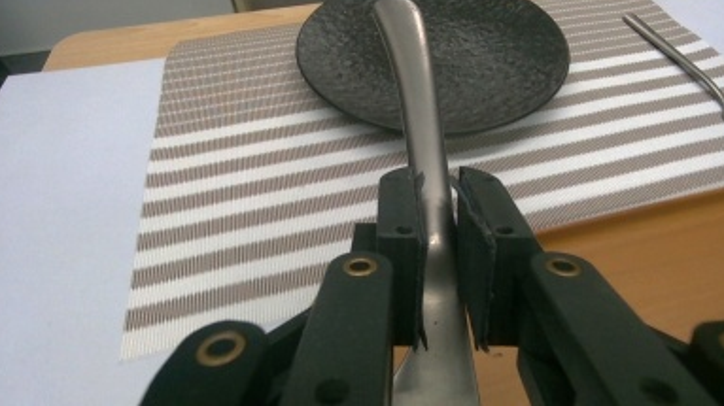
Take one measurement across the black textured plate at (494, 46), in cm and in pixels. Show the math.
True span ≈ 20.2 cm
Opposite edges: (295, 44), (567, 63)
Span in the image = √((567 − 295)² + (63 − 44)²) = 273 px
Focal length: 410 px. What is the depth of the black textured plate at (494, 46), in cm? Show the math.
Depth = focal length × true span ÷ span in the image = 410 × 20.2 ÷ 273 = 30.3 cm
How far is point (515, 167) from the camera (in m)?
0.265
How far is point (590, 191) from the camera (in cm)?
25.2
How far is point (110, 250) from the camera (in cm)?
22.7
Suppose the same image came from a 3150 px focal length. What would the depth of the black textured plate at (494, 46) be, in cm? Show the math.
Depth = focal length × true span ÷ span in the image = 3150 × 20.2 ÷ 273 = 233.1 cm
